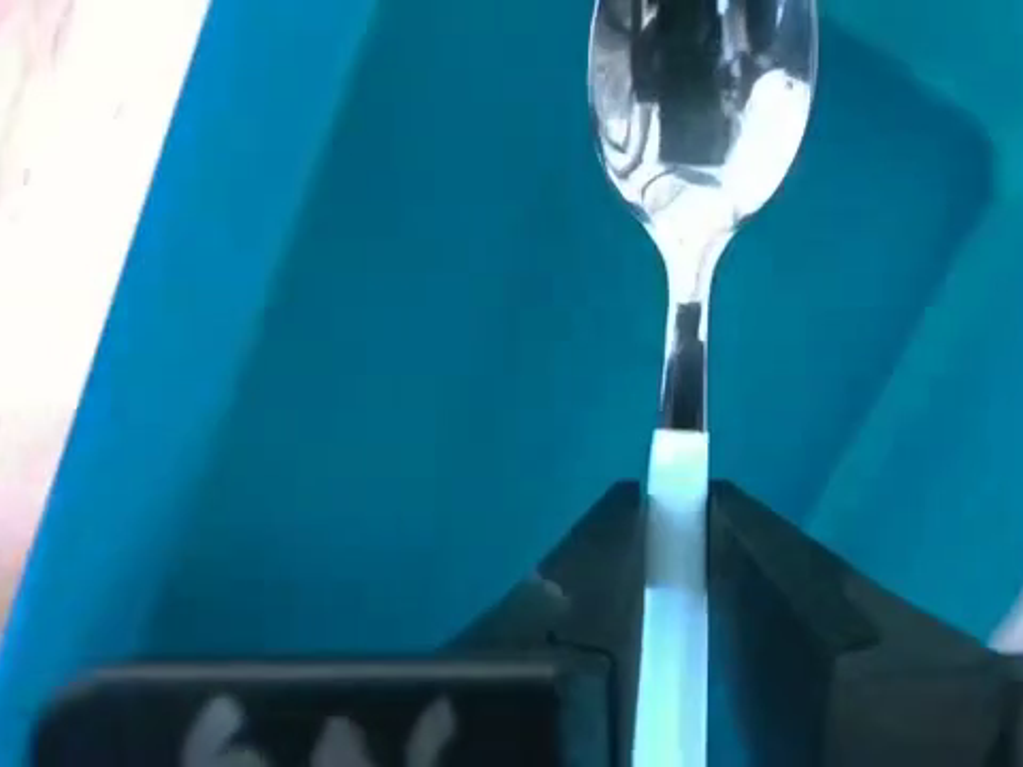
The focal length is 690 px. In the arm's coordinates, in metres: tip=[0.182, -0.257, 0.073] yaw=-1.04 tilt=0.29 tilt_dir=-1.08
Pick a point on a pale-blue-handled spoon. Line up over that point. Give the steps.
Pale-blue-handled spoon: at (695, 128)
Where the gripper would land: (566, 363)
Gap right in the picture ≈ 0.006 m
Gap up in the picture ≈ 0.056 m
Picture right, in the arm's axes = (cos(yaw), sin(yaw)) = (cos(-1.04), sin(-1.04)) = (0.506, -0.862)
Picture up, in the arm's axes = (-sin(yaw), cos(yaw)) = (0.862, 0.506)
Move = gap right × picture right + gap up × picture up = 0.006 × (0.506, -0.862) + 0.056 × (0.862, 0.506) = (0.051, 0.023) m
New position = tip + move = (0.182, -0.257) + (0.051, 0.023) = (0.233, -0.234) m
Distance to move = √(0.051² + 0.023²) = 0.056 m
Lined up already (within 0.02 m)? 0.056 ≥ 0.02, so no
